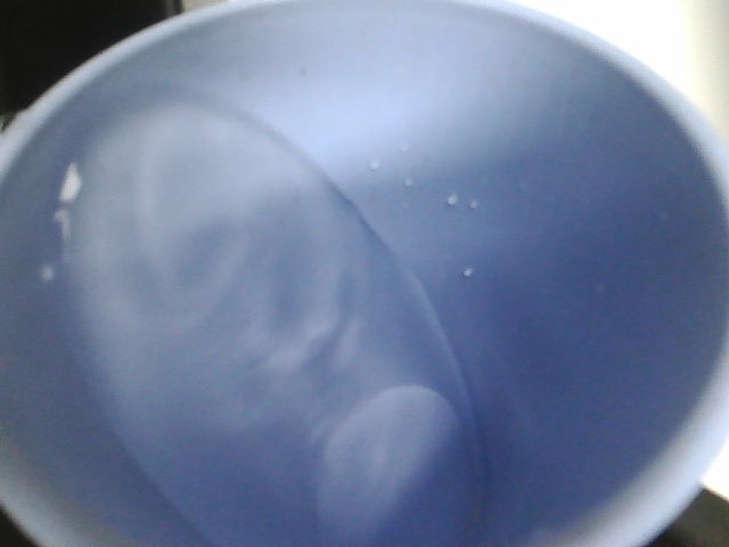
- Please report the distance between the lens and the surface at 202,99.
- 86 mm
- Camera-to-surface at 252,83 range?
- 88 mm
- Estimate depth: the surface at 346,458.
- 94 mm
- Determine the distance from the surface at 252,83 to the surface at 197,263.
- 29 mm
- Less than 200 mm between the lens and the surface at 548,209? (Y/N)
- Y
